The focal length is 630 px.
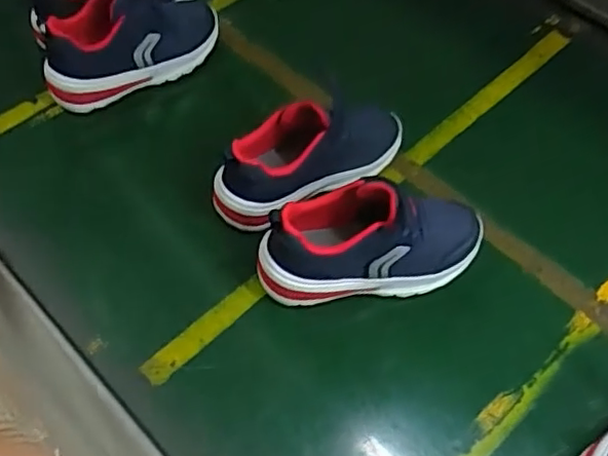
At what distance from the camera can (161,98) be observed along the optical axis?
755mm

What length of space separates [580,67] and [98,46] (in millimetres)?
587

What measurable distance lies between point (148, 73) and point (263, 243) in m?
0.281

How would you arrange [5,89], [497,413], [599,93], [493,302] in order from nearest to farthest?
[497,413], [493,302], [599,93], [5,89]

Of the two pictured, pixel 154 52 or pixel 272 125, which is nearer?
pixel 272 125

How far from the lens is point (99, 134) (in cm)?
73.5

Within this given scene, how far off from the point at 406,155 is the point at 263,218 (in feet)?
0.639

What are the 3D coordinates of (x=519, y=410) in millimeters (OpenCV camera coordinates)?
(188, 159, 561)

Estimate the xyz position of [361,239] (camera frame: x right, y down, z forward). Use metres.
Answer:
(0.049, 0.010, 0.548)

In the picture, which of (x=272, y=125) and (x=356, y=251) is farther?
(x=272, y=125)

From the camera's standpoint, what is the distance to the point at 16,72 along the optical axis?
972mm

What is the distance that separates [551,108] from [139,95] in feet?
1.635

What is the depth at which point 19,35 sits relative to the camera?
91.1 cm

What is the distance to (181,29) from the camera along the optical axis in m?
0.748

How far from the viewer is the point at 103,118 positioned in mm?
732

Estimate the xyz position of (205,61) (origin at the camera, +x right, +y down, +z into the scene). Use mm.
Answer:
(-121, -205, 772)

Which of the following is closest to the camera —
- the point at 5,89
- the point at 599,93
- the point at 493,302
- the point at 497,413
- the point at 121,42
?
the point at 497,413

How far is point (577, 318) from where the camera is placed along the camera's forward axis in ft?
2.003

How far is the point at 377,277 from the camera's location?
23.03 inches

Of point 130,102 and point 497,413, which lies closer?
point 497,413

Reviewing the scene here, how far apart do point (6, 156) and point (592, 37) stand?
73.8cm

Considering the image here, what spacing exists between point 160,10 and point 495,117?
0.419m

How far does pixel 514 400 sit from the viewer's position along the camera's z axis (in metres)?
0.563
